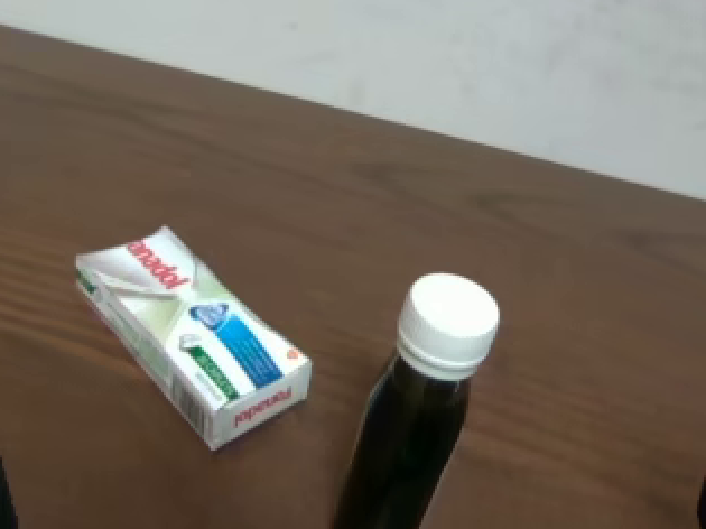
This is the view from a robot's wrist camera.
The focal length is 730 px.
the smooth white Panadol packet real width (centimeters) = 4.8
